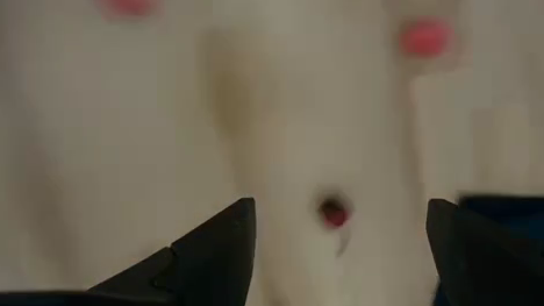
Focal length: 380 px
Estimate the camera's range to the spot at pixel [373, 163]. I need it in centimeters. Around 27.9 centimeters
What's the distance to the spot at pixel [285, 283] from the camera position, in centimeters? Around 29.7 centimeters
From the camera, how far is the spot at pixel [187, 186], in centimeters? Around 27.1 centimeters
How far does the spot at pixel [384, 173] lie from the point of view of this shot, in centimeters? Around 28.1 centimeters
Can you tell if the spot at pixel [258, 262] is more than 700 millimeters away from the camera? No
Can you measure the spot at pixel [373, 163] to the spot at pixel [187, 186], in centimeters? Around 13.7 centimeters
